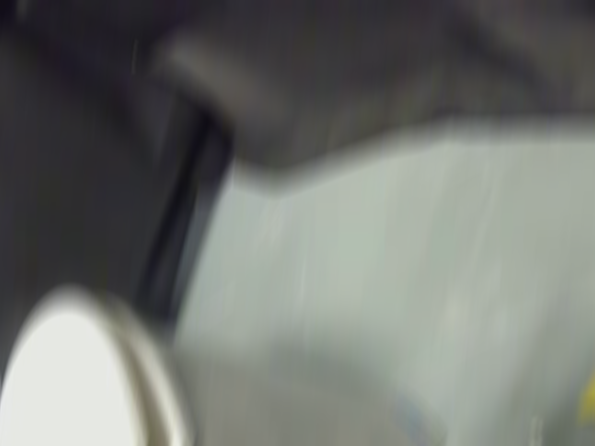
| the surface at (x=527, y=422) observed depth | 0.444 m |
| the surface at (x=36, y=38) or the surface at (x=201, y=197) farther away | the surface at (x=201, y=197) |
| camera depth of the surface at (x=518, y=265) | 0.549 m |
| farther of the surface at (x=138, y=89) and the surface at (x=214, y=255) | the surface at (x=214, y=255) |
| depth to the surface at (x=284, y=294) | 0.790 m |
